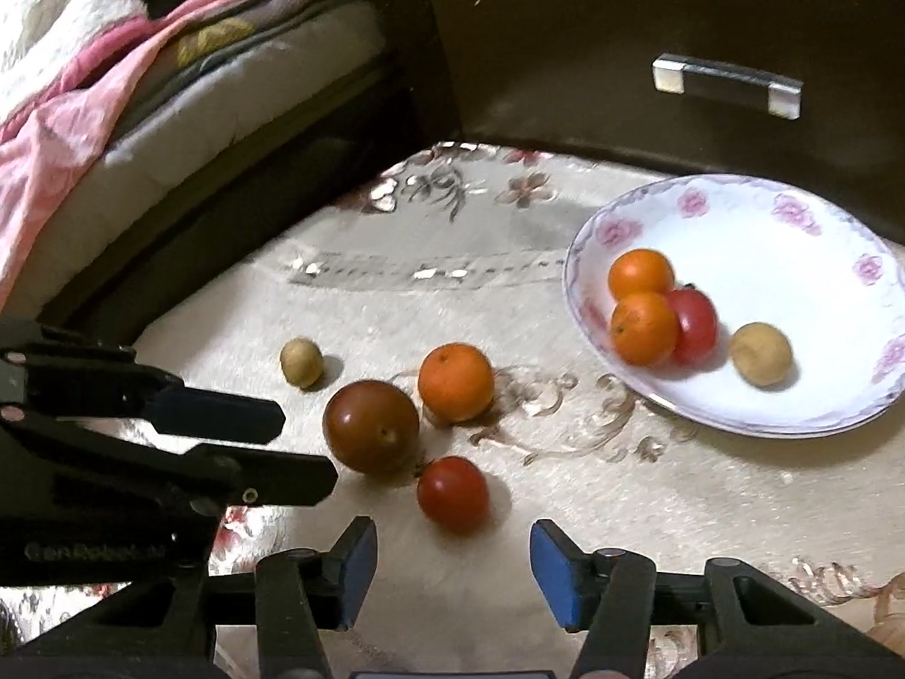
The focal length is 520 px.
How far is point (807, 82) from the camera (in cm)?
20.1
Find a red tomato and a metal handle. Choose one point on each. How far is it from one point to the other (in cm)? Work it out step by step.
Red tomato: pixel (451, 487), depth ≈ 19.8 cm
Metal handle: pixel (771, 93), depth ≈ 20.9 cm
Gap in the image plane ≈ 26.7 cm
Depth gap = 20.9 - 19.8 = 1.1 cm
Distance = sqrt(gap in the image plane^2 + depth gap^2) = sqrt(26.7^2 + 1.1^2) = 26.7 cm
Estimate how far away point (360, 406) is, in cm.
21.6
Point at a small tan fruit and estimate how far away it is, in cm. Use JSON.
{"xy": [760, 347], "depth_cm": 19.2}
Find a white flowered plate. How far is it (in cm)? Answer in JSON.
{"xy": [775, 255], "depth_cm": 24.2}
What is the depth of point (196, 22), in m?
0.271
